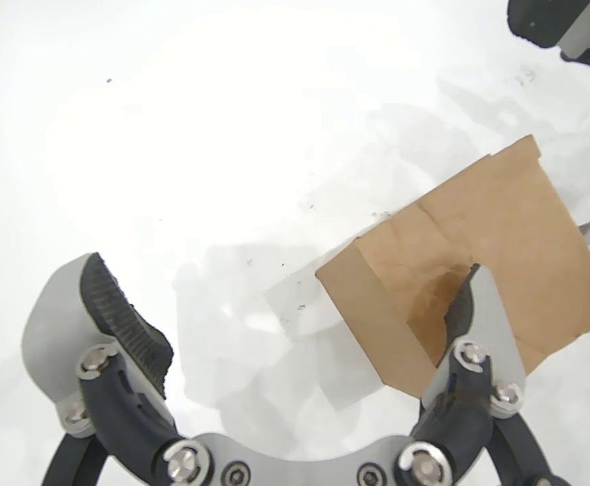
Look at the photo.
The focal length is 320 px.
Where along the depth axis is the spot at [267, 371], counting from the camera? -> Approximately 179 mm.
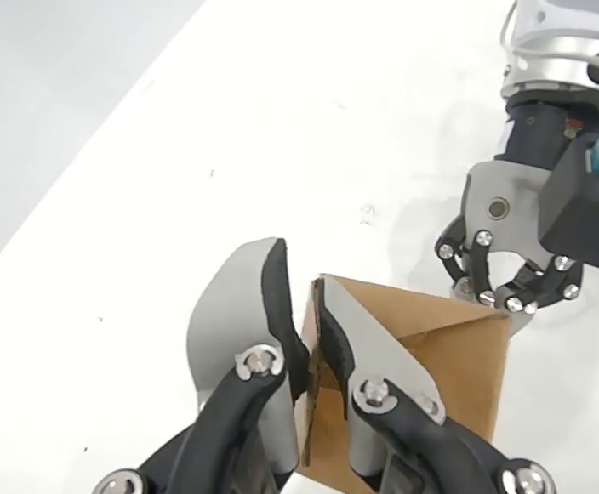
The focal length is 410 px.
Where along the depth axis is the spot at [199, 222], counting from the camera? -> Approximately 411 mm.
